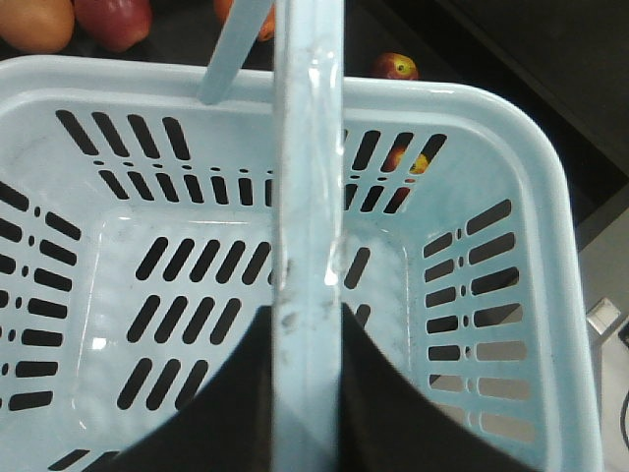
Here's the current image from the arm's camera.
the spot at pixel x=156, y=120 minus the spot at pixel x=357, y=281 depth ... -0.097 meters
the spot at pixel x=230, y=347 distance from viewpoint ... 0.322 meters
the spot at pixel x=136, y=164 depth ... 0.288 meters
